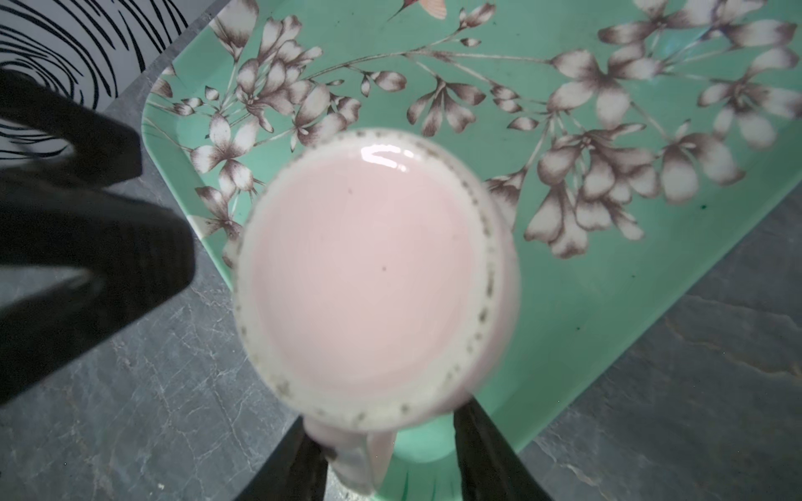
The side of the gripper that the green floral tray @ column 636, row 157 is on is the right.
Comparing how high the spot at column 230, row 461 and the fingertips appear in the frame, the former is lower.
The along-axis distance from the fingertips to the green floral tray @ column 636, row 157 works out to 0.080 metres.
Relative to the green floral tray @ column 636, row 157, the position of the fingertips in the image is lower.
